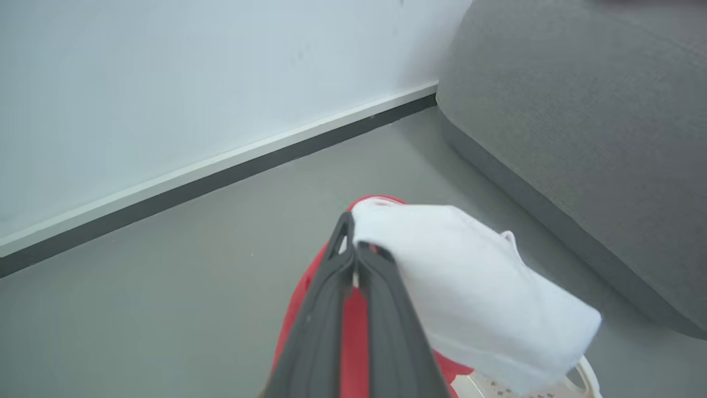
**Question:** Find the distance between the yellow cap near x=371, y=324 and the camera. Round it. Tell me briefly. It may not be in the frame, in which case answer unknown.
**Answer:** unknown

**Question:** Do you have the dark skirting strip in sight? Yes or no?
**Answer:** yes

